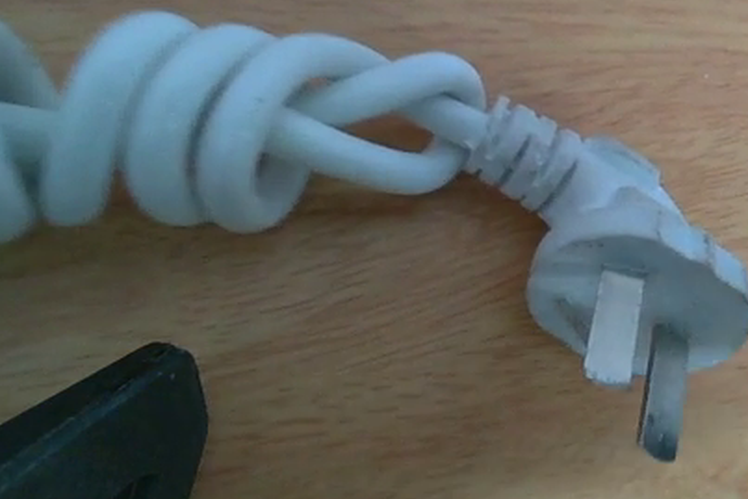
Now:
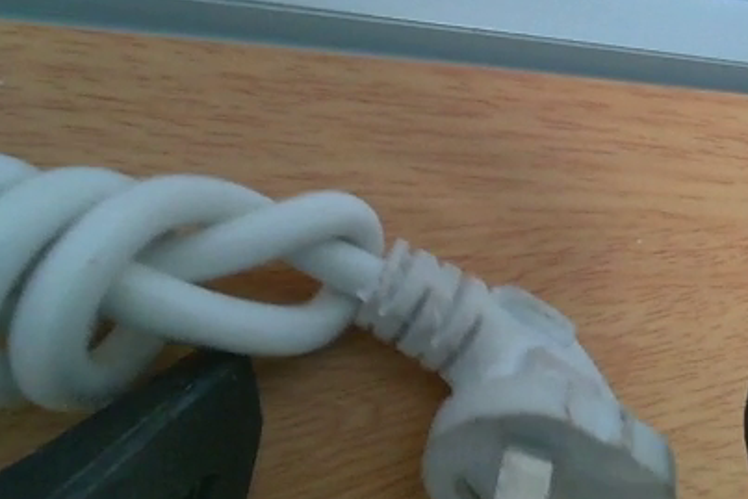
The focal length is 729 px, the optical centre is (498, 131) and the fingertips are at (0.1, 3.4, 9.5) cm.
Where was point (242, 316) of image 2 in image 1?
[374, 157]
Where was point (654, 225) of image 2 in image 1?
[719, 61]
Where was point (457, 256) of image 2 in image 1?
[542, 94]
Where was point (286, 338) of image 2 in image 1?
[410, 179]
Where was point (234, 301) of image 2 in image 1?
[367, 144]
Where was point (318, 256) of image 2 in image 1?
[428, 111]
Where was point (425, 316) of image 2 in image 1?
[527, 161]
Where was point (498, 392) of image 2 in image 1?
[596, 219]
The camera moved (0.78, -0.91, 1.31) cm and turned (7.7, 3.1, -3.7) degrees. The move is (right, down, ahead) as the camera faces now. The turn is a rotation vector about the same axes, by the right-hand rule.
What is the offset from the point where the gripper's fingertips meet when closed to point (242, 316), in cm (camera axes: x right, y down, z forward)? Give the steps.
Match in image 1: (374, 157)
Lens distortion: small
Corrected for the turn = (374, 157) rotated by (-7.7, -3.1, 3.7) degrees = (326, 247)
Shift in x = 326 - 242 = 84 px
Pixels from centre = 326 - 498 = -172 px
Depth = (focal length * move right - pixels from centre * move ahead) / shift = (729 * 0.78 - (-172) * 1.31) / 84 = (568.62 - (-225.32)) / 84 = 793.94 / 84 = 9.5 cm
Right of the camera = (x - centre x) * depth / focal length = (242 - 498) * 9.5 / 729 = -3.3 cm
Down from the camera = (y - centre y) * depth / focal length = (316 - 131) * 9.5 / 729 = 2.4 cm
From the fingertips = (right, down, depth) - fingertips = (-3.3, 2.4, 9.5) - (0.1, 3.4, 9.5) = (-3.4, -1.0, 0.0) cm
Between the fingers? maybe
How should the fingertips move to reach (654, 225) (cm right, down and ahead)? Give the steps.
Match in image 1: (719, 61)
Lens distortion: small
Corrected for the turn = (719, 61) rotated by (-7.7, -3.1, 3.7) degrees = (677, 172)
Shift in y = 172 - 225 = -53 px
Pixels from centre = 172 - 131 = 41 px
Depth = (focal length * move down - pixels from centre * move ahead) / shift = (729 * (-0.91) - 41 * 1.31) / (-53) = (-663.39 - 53.71) / (-53) = -717.1 / (-53) = 13.5 cm
Right of the camera = (x - centre x) * depth / focal length = (654 - 498) * 13.5 / 729 = 2.9 cm
Down from the camera = (y - centre y) * depth / focal length = (225 - 131) * 13.5 / 729 = 1.7 cm
From the fingertips = (right, down, depth) - fingertips = (2.9, 1.7, 13.5) - (0.1, 3.4, 9.5) = (2.8, -1.7, 4.0) cm
Between the fingers? no
